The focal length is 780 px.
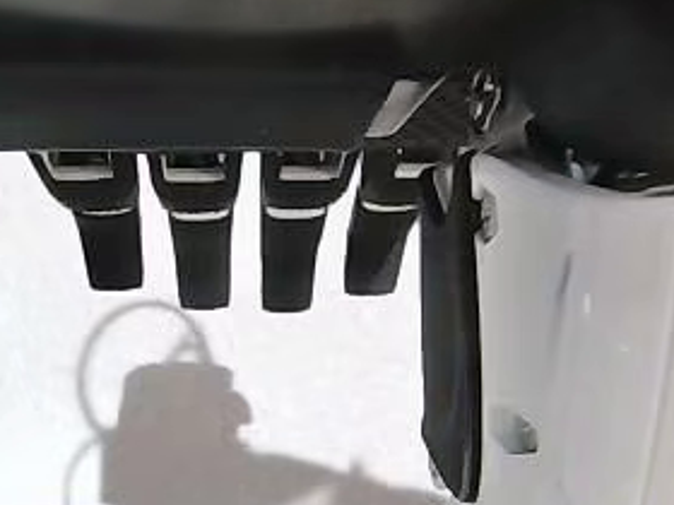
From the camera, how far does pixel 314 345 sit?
616 millimetres

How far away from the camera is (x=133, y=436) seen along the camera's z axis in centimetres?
55.4

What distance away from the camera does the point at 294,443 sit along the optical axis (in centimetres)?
58.4

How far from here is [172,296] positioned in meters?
0.600

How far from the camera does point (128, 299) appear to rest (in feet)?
1.935

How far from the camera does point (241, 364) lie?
0.595 m

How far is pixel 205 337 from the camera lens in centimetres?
59.5
